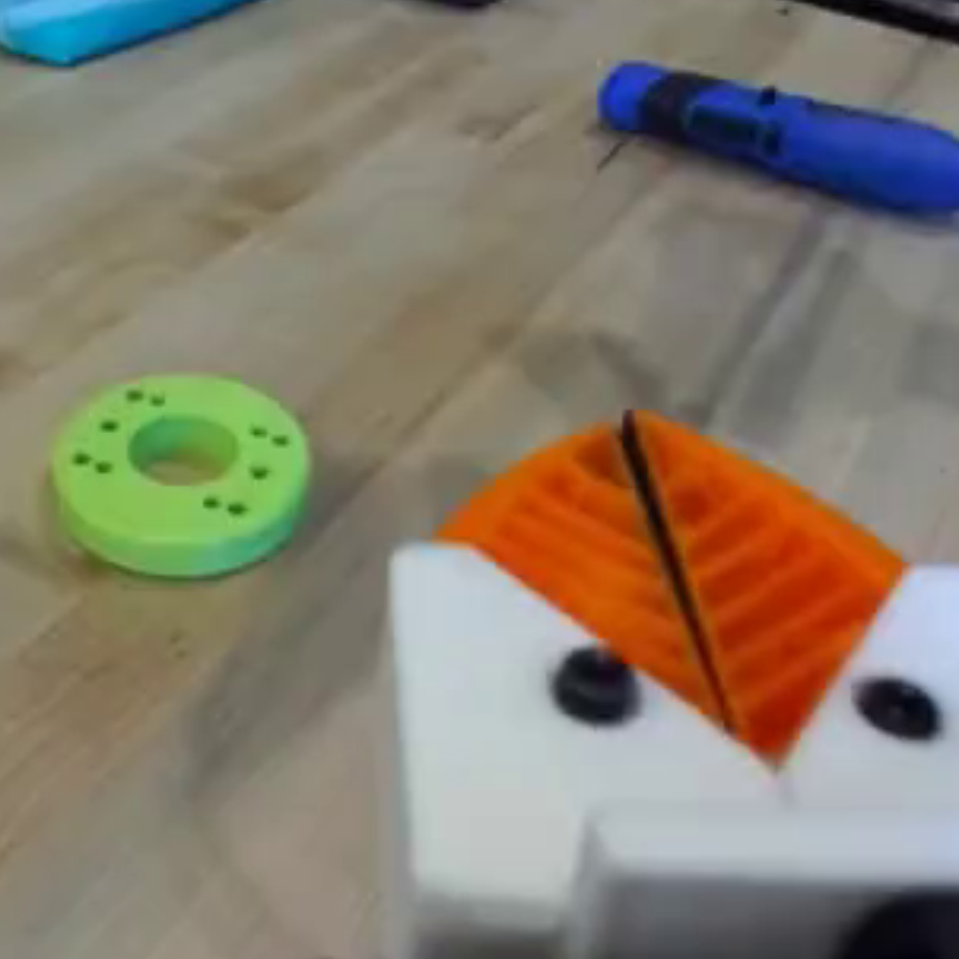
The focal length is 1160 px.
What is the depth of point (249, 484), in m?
0.39
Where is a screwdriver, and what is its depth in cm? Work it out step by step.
Location: (789, 138)
Endpoints: (803, 186), (822, 102)
Size in the image = sqrt((822 - 803)^2 + (186 - 102)^2) = 86 px
Physical size ≈ 4.4 cm
Depth = focal length * physical size / size in the image = 1160 * 4.4 / 86 = 59.3 cm
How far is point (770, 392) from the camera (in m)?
0.48
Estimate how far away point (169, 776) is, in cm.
32.2
